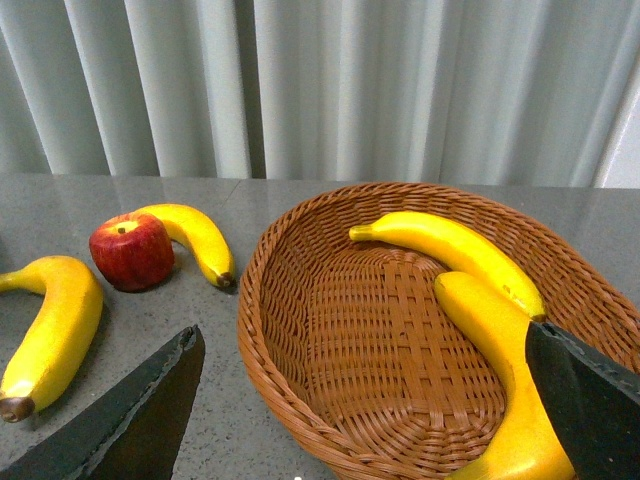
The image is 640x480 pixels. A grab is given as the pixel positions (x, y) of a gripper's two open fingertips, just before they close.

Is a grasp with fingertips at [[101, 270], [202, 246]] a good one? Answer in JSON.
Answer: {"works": false, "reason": "slips"}

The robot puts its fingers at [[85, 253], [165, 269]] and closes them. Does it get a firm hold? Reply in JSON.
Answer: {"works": true}

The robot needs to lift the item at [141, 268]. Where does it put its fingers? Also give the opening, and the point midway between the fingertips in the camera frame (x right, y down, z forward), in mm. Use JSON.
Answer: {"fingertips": [[81, 266], [182, 243]], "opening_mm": 90, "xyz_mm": [-176, 9, 375]}

